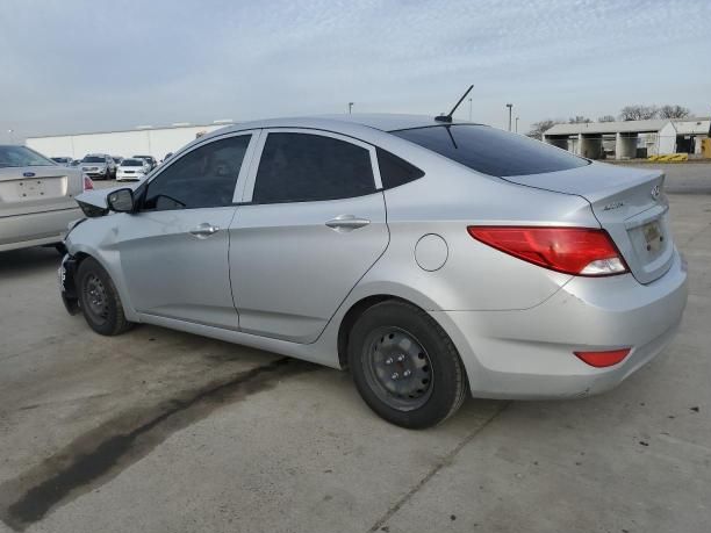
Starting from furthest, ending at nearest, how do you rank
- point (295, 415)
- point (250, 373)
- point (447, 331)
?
point (250, 373)
point (295, 415)
point (447, 331)

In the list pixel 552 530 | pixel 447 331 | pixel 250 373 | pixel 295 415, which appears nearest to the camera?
pixel 552 530

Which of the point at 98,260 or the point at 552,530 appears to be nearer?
the point at 552,530

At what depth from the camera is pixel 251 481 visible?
8.99 feet

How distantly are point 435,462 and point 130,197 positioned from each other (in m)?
2.74

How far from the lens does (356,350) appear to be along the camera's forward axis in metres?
3.17

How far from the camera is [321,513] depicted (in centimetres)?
249

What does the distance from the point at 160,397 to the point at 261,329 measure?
741mm

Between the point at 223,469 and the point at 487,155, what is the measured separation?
204cm

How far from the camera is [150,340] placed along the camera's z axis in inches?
185

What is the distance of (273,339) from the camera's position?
3578 millimetres

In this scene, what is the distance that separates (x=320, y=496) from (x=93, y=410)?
1634mm

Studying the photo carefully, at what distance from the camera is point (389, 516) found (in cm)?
247

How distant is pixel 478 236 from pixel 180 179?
89.5 inches

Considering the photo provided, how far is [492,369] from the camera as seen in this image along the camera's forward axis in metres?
2.74

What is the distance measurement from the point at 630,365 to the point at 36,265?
766cm

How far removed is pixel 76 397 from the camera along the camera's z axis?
3.69 meters

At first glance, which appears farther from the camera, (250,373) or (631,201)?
(250,373)

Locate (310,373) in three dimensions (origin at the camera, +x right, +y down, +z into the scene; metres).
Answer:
(-0.29, 0.69, 3.95)

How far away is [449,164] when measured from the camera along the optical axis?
292cm

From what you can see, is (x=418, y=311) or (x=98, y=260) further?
(x=98, y=260)

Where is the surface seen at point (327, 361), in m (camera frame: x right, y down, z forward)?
(-0.16, 0.53, 3.36)

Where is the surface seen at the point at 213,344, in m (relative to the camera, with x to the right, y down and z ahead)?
(-1.07, 0.58, 4.56)
